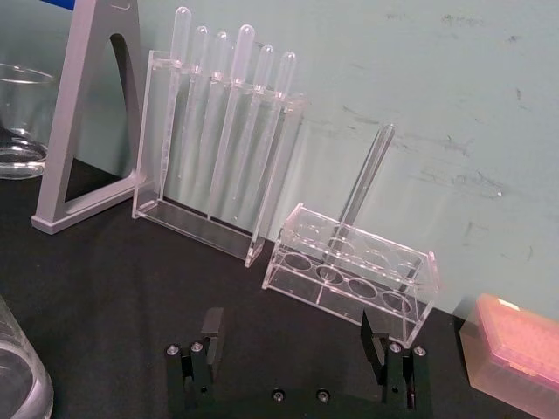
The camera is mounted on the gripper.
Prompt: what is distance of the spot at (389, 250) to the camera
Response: approx. 38.7 cm

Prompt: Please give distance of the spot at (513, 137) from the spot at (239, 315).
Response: approx. 30.3 cm

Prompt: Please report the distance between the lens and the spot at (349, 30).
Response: approx. 33.2 cm

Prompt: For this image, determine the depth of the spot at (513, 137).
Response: approx. 31.9 cm

